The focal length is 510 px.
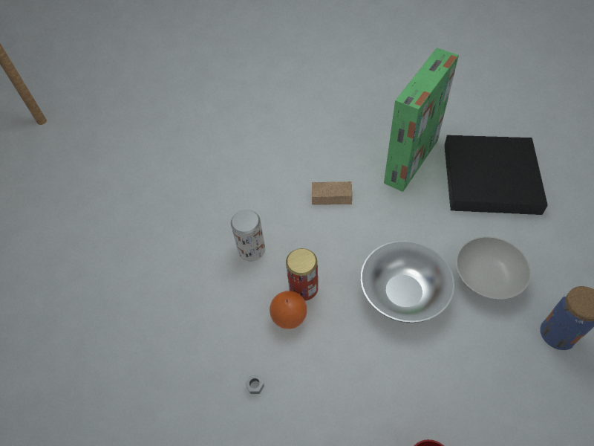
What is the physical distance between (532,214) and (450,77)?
0.386m

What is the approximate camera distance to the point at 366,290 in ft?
3.648

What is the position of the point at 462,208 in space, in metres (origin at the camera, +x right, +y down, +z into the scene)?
(0.406, -0.035, 1.252)

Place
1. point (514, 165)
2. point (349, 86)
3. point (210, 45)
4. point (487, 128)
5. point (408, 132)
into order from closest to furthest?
point (408, 132), point (514, 165), point (487, 128), point (349, 86), point (210, 45)

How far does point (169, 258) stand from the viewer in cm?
122.5

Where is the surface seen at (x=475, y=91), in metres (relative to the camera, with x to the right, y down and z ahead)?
(0.526, -0.386, 1.507)

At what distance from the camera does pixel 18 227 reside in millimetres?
1303

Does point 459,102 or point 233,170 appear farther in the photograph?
point 459,102

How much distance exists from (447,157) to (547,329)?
0.503 m

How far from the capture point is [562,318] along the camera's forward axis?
3.191ft

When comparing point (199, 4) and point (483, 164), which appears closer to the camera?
point (483, 164)

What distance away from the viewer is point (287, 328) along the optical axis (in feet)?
3.516

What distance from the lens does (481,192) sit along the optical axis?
4.078 feet

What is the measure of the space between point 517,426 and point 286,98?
1.044 metres

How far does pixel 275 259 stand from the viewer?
3.963ft

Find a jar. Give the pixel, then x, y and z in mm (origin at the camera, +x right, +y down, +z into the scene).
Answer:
(569, 319), at (509, 179, 954)

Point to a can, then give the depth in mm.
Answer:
(248, 235), 1117 mm

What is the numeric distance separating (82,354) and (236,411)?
0.362 meters

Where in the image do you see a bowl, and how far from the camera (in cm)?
(493, 267), 116.2 cm

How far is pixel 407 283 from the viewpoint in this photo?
115.0 cm
